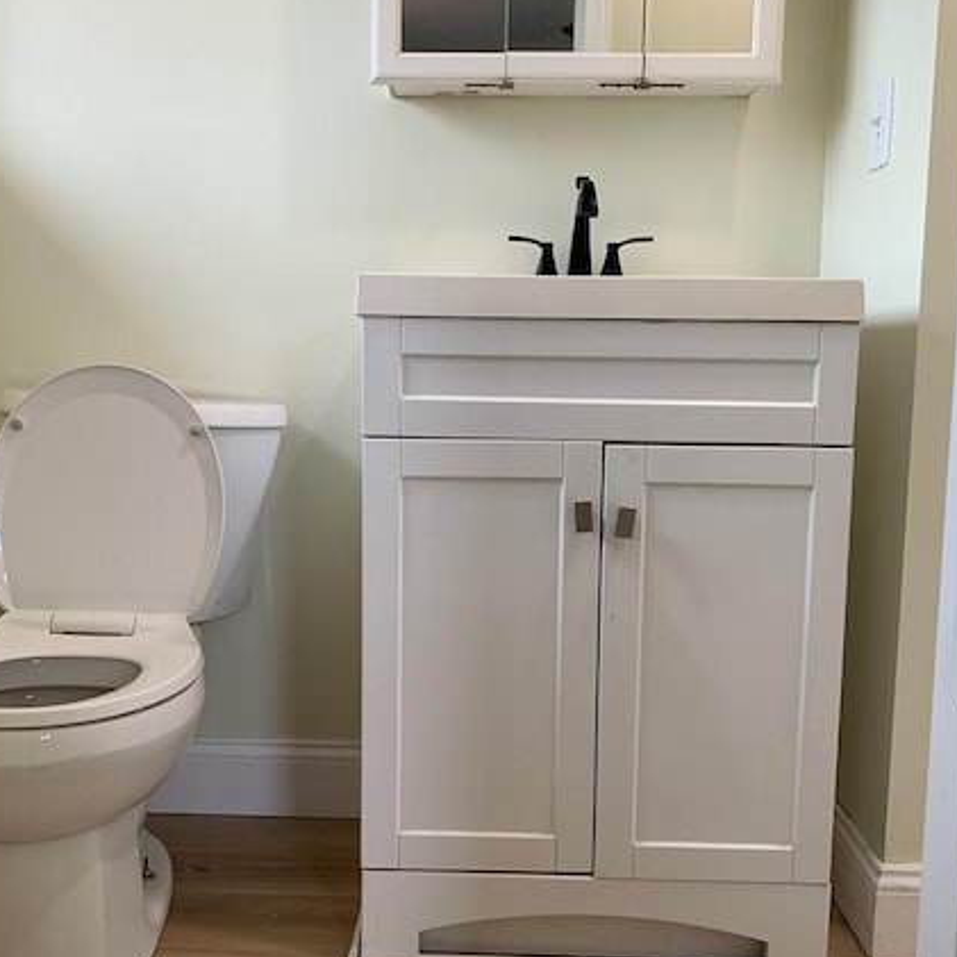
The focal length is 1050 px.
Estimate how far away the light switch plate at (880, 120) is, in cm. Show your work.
Edges: (883, 80), (879, 170)
Real size ~ 13.2 cm
Size in pixels = sqrt((883 - 879)**2 + (170 - 80)**2) = 90 px
Depth = focal length * real size / size in pixels = 1050 * 13.2 / 90 = 154.0 cm
